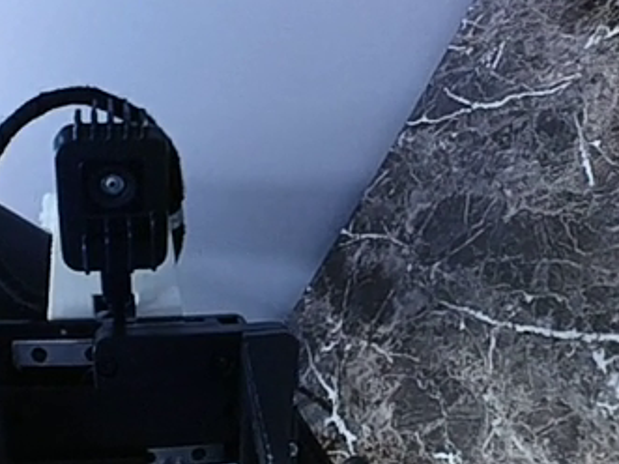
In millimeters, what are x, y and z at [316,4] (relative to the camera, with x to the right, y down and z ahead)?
(12, -292, 793)

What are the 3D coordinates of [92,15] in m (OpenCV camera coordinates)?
(-0.259, -0.256, 0.706)

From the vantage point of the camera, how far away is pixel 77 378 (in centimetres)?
21.7

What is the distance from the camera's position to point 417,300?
60.3 centimetres

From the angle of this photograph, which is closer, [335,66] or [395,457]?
[395,457]

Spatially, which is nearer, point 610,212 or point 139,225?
point 139,225

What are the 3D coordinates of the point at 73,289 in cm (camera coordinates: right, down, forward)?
(-9.6, 2.5, 25.2)

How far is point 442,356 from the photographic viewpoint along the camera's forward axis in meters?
0.535

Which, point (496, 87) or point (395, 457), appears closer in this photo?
point (395, 457)

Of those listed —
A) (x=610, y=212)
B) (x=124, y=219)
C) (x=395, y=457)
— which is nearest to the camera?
(x=124, y=219)

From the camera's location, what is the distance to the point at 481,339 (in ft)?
1.656

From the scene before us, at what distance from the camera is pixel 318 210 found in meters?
0.845

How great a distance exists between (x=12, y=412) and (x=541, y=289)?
1.281 feet

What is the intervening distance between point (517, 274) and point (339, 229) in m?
0.382

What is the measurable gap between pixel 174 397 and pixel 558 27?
566 mm

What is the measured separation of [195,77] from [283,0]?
15.1 centimetres

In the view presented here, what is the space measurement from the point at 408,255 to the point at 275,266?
0.235m

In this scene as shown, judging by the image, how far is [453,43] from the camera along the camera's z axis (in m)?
0.804

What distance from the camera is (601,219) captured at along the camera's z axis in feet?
1.483

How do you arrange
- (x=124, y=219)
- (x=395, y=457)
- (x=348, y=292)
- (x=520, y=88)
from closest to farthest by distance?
(x=124, y=219) → (x=395, y=457) → (x=520, y=88) → (x=348, y=292)

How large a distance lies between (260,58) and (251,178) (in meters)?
0.152

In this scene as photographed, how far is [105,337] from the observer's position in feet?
0.678

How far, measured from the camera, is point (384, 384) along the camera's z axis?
0.578 metres
